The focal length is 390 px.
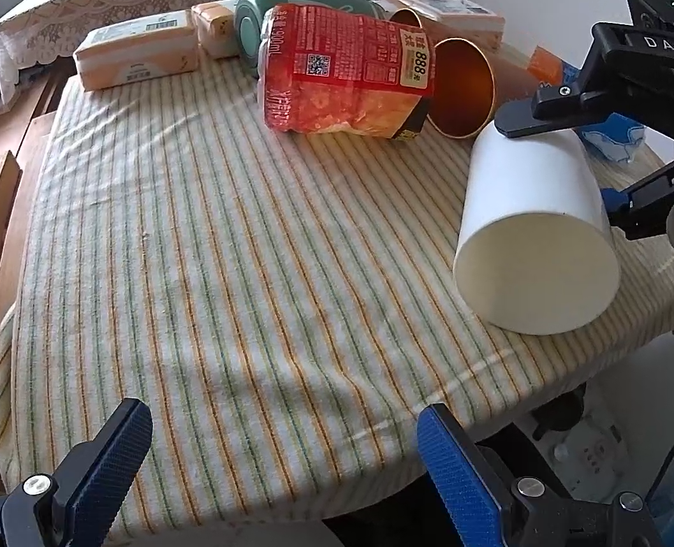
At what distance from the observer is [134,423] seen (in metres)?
0.089

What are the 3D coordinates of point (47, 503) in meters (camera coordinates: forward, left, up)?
(0.053, 0.057, -0.047)

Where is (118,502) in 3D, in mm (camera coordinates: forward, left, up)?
(72, 51, -55)

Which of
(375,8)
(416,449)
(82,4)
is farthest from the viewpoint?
(82,4)

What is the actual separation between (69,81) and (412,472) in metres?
0.436

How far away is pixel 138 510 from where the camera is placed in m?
0.110

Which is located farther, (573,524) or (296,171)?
(296,171)

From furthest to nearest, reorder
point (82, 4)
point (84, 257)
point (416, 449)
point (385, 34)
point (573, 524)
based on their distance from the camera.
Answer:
1. point (82, 4)
2. point (385, 34)
3. point (84, 257)
4. point (416, 449)
5. point (573, 524)

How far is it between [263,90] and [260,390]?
16.0 centimetres

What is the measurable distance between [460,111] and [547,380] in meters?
0.199

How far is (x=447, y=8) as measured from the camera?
37.1 centimetres

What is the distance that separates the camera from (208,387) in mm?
143

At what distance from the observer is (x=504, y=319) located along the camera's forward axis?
0.564 feet

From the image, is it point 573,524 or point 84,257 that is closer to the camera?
point 573,524

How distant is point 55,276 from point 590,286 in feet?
0.824

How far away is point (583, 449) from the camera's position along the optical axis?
0.864 metres

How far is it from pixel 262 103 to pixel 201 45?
0.612ft

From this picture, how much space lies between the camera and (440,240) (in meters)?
0.206

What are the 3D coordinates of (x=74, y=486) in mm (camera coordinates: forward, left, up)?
(59, 53, -45)

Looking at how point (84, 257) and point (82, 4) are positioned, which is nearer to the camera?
point (84, 257)

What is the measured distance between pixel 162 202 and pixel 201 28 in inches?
8.71

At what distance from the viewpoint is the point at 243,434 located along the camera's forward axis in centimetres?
13.5

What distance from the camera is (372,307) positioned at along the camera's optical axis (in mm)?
175
